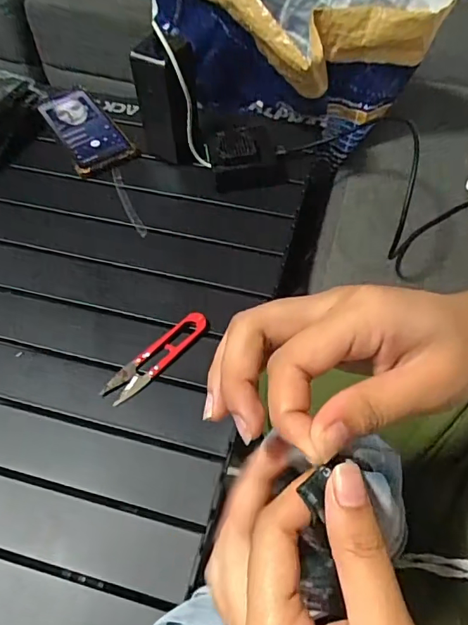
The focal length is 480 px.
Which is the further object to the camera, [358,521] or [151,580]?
[151,580]

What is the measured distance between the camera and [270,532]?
165 mm

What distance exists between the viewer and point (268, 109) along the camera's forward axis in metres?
0.66

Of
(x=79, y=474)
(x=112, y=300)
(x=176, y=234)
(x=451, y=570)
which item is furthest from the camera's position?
(x=176, y=234)

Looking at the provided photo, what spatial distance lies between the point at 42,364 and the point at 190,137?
0.29 m

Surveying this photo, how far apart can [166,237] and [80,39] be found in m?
0.71

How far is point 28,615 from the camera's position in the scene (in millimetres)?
346

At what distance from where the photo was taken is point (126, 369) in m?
0.45

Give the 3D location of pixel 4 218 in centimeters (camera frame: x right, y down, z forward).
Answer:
(-26.7, -10.8, 56.7)

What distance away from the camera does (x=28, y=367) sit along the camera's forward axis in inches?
18.12

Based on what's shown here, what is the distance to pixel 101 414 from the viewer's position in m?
0.43

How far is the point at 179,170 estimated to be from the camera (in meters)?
0.61

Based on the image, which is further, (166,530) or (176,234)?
(176,234)

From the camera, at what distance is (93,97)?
27.39 inches

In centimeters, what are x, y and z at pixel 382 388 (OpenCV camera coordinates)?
(5.5, 2.9, 18.1)

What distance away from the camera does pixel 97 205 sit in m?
0.58

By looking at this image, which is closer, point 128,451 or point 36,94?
point 128,451

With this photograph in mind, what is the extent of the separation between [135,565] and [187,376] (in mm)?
165

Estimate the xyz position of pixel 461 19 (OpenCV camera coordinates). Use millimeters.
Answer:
(395, -506, 877)

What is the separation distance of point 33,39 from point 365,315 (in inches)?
45.62

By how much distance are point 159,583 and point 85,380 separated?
190 millimetres

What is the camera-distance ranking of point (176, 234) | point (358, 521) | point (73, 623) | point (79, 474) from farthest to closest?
point (176, 234) → point (79, 474) → point (73, 623) → point (358, 521)

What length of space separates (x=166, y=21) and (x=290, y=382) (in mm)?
624
